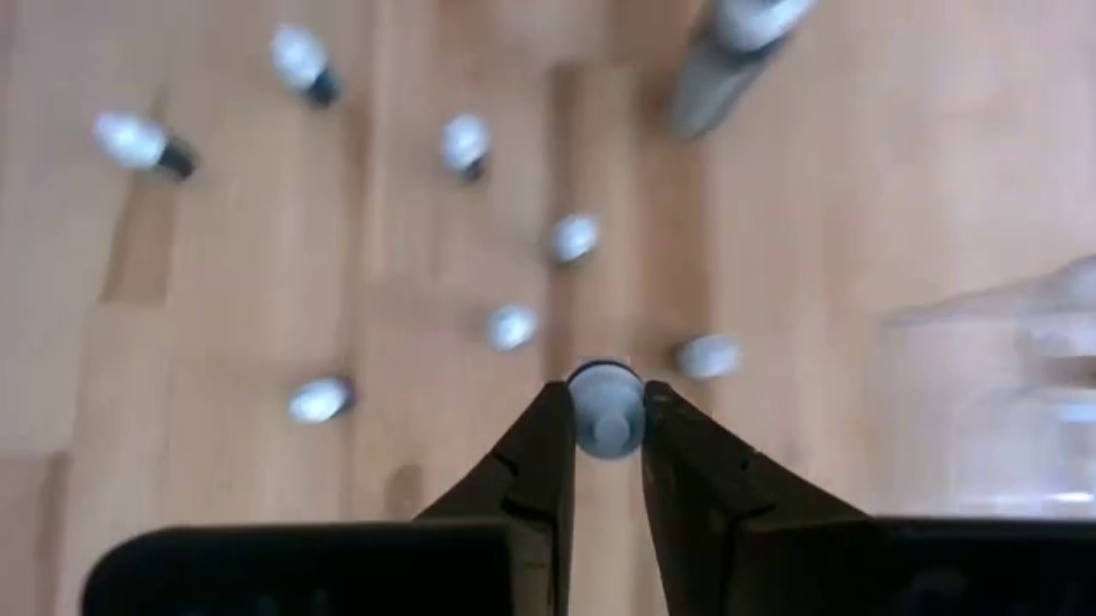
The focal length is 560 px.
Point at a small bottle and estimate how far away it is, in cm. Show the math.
Position in the image: (139, 144)
Opposite edges: (137, 168), (154, 123)
Span in pixels = sqrt((154 - 137)^2 + (168 - 123)^2) = 48 px
Actual span: about 2.1 cm
Distance from the camera = focal length * actual span / span in pixels = 560 * 2.1 / 48 = 24.5 cm
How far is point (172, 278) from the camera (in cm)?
26.7
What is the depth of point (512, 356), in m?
0.275
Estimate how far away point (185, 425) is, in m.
0.262
